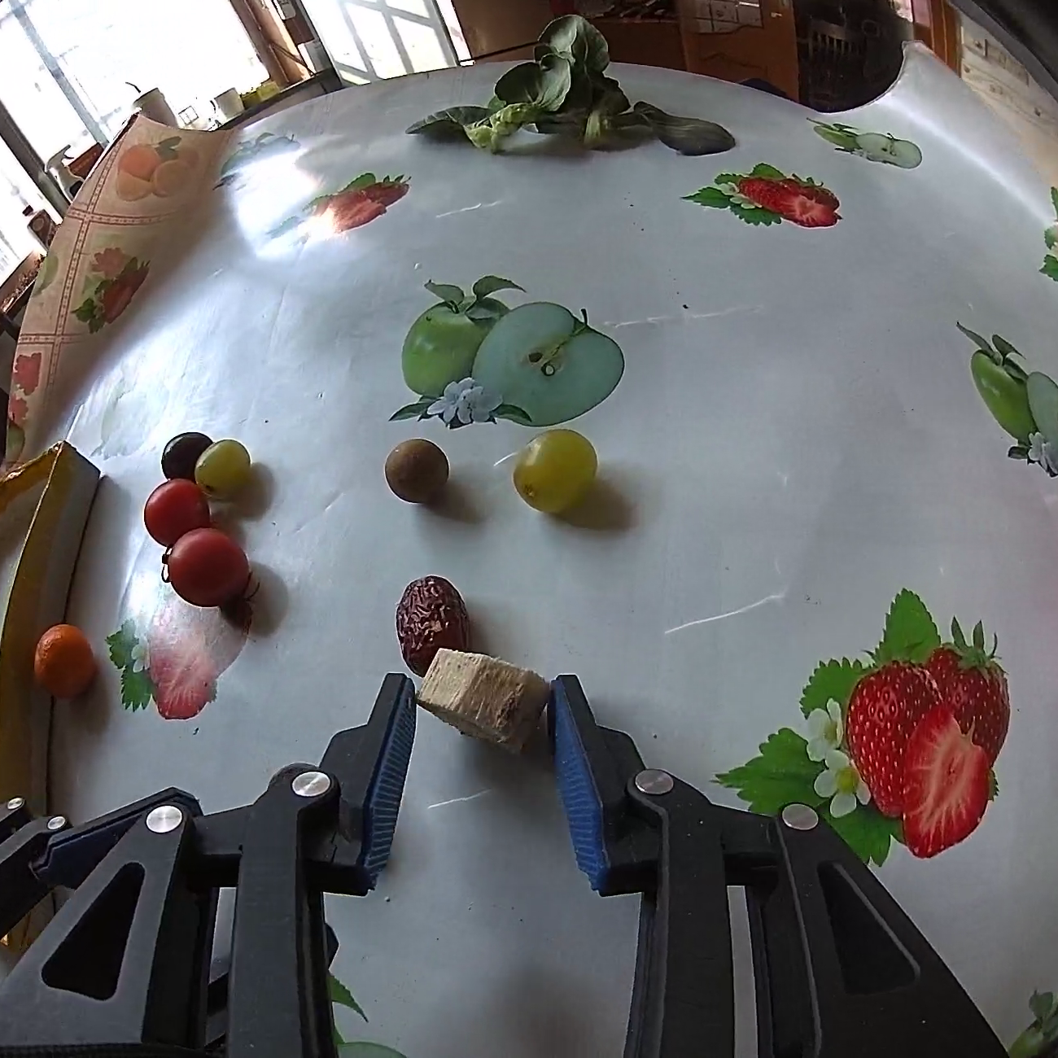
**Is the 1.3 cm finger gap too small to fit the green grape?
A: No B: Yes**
B

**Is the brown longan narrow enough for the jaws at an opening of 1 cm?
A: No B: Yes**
A

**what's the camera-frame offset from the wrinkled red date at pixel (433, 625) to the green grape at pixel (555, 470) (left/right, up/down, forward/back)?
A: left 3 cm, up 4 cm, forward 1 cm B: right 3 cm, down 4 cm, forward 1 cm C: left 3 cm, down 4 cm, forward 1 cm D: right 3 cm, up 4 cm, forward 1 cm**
D

